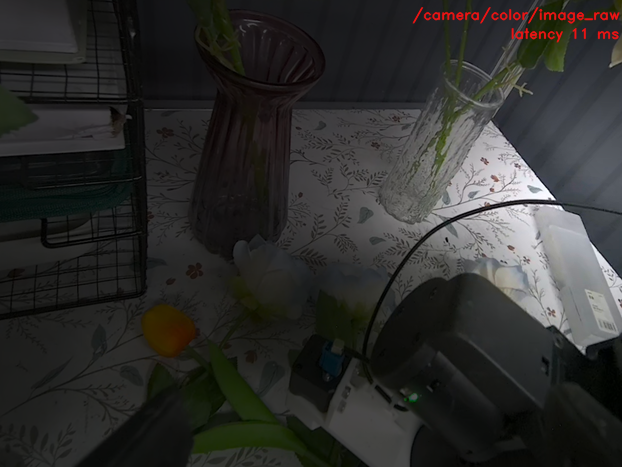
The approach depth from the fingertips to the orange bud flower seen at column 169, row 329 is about 0.17 m.
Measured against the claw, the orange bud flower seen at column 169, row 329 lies left.
